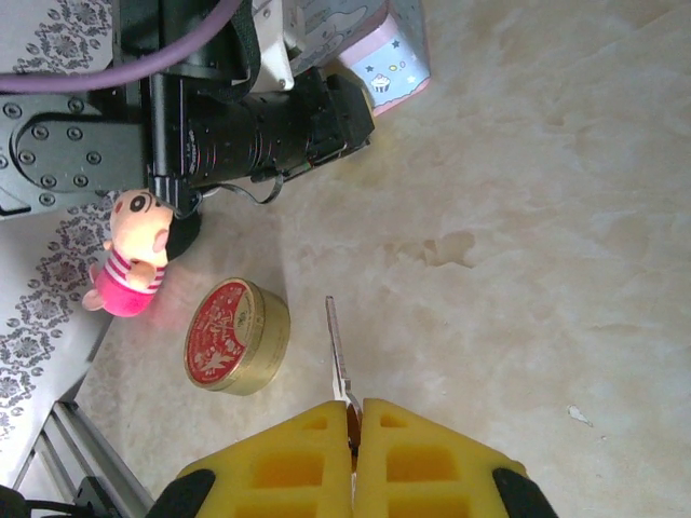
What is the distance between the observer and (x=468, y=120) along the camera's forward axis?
0.331 metres

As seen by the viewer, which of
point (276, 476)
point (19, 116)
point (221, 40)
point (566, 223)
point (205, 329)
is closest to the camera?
point (276, 476)

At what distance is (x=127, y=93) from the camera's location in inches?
8.40

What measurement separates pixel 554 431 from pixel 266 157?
0.233 m

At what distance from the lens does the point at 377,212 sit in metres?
0.355

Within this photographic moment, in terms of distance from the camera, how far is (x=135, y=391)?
49.6 cm

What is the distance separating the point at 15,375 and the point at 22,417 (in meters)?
0.065

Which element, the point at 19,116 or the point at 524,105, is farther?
the point at 524,105

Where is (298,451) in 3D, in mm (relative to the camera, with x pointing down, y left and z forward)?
(31, 8, 71)

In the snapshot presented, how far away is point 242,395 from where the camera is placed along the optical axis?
368 millimetres

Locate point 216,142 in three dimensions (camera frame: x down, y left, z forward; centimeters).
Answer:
(-7.0, 7.5, 24.4)

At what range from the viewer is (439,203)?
0.317 m

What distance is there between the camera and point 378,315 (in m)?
0.312

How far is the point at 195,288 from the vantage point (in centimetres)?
50.0

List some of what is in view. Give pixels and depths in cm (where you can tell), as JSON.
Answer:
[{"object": "key", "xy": [337, 346]}, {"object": "red tin", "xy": [235, 335], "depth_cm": 34.8}]

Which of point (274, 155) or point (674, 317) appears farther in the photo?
point (274, 155)

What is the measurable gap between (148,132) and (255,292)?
16.9cm

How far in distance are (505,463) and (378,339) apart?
239 millimetres
